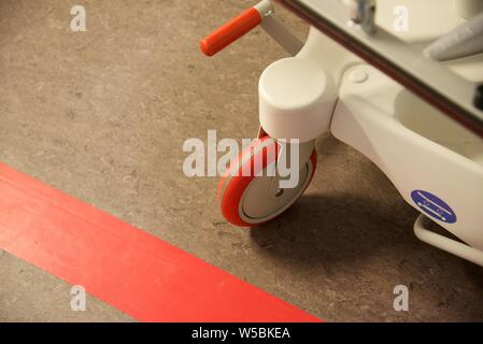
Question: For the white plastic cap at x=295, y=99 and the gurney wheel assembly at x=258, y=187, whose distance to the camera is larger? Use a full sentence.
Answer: Ranking the white plastic cap at x=295, y=99 and the gurney wheel assembly at x=258, y=187 by depth, the farther comes out as the gurney wheel assembly.

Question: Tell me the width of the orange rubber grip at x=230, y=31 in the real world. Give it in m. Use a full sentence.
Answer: The real width of the orange rubber grip at x=230, y=31 is roughly 0.025m.

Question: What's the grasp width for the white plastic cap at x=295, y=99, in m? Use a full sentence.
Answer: The true width of the white plastic cap at x=295, y=99 is 0.103m.

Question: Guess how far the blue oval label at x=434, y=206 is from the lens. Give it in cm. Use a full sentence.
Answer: The camera sees the blue oval label at x=434, y=206 at a depth of 108.5cm.

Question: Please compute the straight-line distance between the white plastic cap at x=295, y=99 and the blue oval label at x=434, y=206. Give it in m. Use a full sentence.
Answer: A straight line from the white plastic cap at x=295, y=99 to the blue oval label at x=434, y=206 would be 0.220m long.

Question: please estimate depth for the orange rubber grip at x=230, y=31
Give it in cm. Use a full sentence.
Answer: The depth of the orange rubber grip at x=230, y=31 is 113.6cm.

